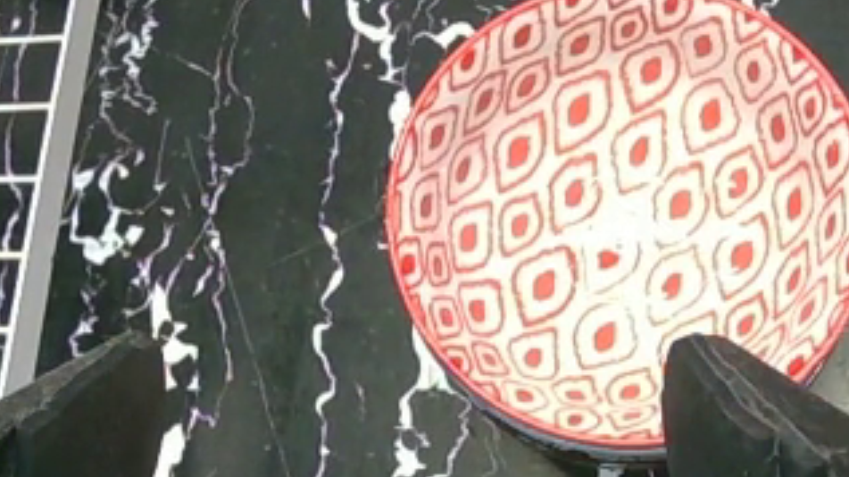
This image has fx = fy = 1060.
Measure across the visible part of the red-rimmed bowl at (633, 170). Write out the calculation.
True size ~ 11.8 cm
Edge pixels: (416, 326), (841, 94)
Size in pixels = sqrt((841 - 416)**2 + (326 - 94)**2) = 484 px
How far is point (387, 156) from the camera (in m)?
0.376
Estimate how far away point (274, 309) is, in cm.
36.9
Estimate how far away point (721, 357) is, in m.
0.130
